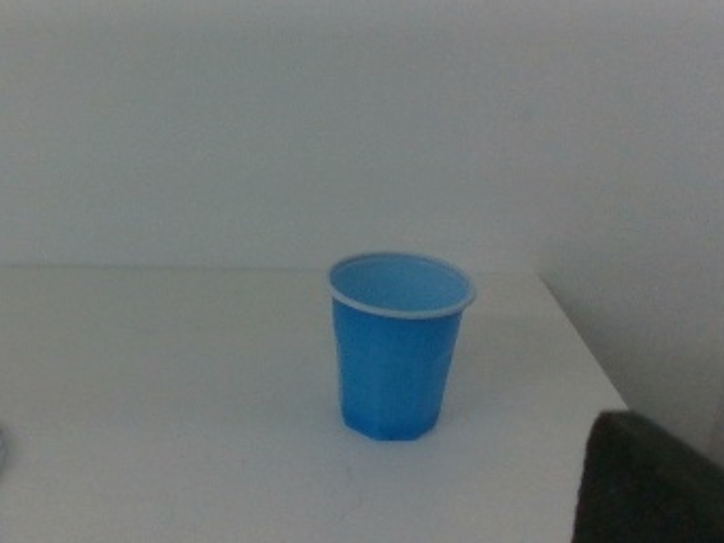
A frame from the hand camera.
Would moving the gripper 19cm in its pointing direction leave it still before the cup? Write 1 for yes and 0 for no.
1
Relative to my fingertips, how far to the side is the cup in centimetres? Tell me briefly.
Maybe 8.0cm right.
